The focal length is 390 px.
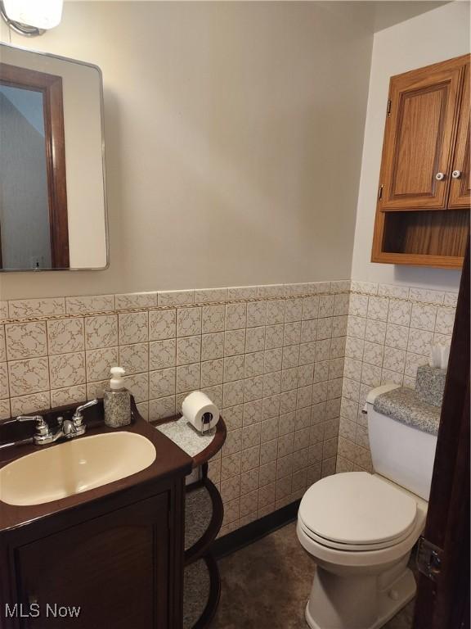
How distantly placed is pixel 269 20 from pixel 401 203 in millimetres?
870

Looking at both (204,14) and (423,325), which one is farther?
(423,325)

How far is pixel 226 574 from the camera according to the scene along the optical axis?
5.64 feet

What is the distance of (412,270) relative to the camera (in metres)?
1.77

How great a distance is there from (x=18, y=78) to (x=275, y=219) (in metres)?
1.00

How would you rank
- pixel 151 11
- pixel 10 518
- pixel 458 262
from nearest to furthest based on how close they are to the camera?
pixel 10 518 < pixel 151 11 < pixel 458 262

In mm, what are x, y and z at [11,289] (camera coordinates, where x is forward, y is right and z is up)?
(1116, -632, 71)

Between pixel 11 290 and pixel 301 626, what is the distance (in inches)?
62.6

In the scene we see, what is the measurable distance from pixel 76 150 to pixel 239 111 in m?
0.65

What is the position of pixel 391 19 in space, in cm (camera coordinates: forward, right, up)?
(170, 67, 127)

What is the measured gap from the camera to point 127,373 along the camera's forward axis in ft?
4.50

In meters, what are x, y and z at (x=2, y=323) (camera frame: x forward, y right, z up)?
(1.11, -0.65, -0.02)

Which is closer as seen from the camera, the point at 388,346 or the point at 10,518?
the point at 10,518

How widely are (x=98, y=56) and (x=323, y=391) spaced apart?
5.50 ft

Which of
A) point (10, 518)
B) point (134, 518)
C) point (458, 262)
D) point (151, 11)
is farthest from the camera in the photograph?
point (458, 262)

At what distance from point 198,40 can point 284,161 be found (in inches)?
21.3

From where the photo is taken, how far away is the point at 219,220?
1518 millimetres

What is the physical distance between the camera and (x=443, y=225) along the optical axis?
1.69m

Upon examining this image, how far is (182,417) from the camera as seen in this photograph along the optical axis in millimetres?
1471

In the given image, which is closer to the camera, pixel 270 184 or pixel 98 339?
pixel 98 339

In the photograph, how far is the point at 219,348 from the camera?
1589 millimetres

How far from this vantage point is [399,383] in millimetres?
1858

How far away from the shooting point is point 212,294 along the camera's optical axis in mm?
1532
